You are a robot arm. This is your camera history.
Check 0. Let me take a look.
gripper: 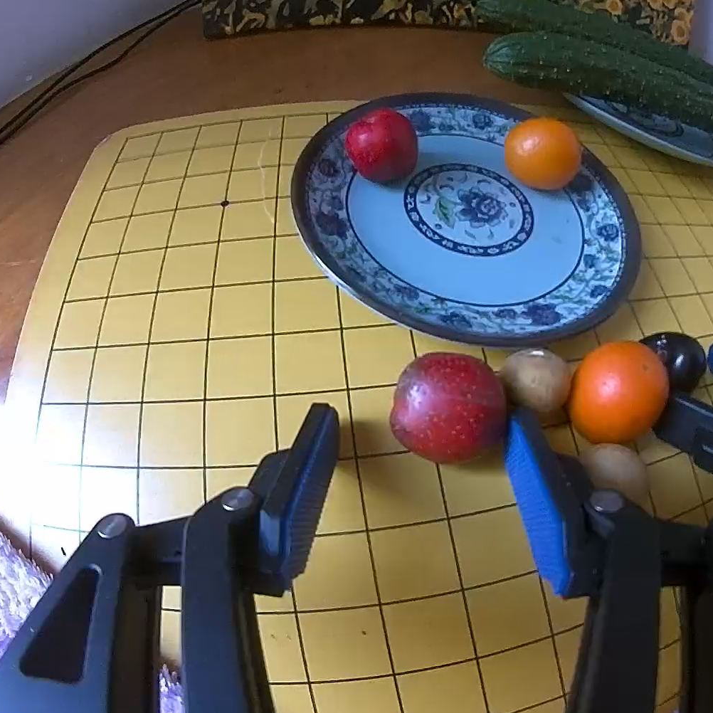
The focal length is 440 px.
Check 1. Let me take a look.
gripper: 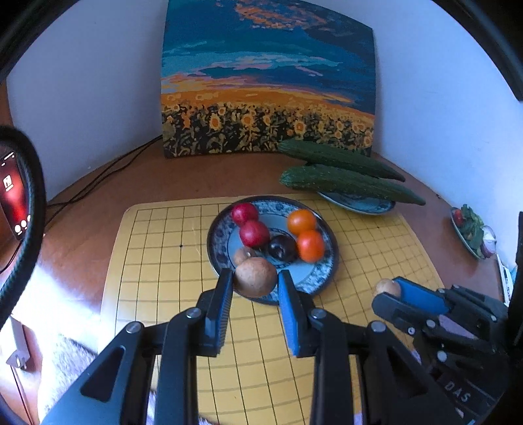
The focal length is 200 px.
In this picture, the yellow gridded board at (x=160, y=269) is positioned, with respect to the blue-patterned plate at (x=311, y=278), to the left.
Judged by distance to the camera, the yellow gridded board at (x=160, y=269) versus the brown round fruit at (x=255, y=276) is farther.
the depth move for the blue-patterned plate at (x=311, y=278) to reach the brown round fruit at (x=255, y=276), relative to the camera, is closer
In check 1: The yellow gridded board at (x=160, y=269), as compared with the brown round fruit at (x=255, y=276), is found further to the left in the image.
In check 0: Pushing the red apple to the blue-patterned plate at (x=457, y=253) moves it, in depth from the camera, farther
